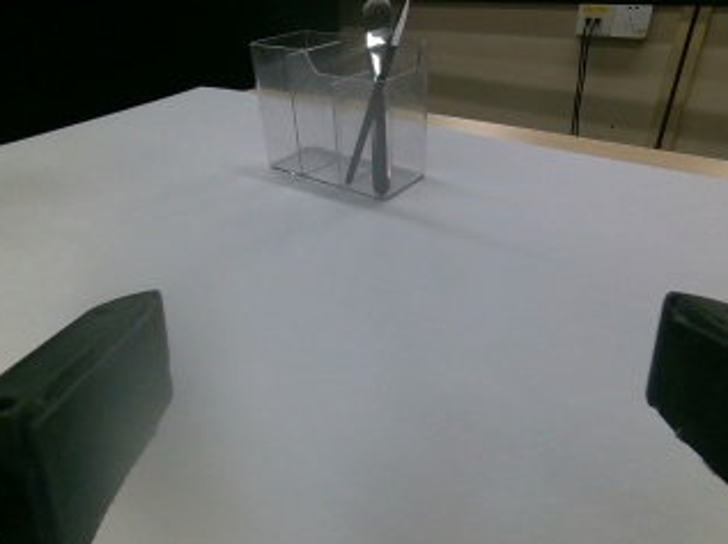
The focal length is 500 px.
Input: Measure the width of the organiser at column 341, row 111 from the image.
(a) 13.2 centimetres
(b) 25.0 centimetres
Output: (a)
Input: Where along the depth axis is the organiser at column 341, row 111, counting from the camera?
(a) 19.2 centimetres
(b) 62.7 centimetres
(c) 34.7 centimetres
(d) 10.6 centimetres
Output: (c)
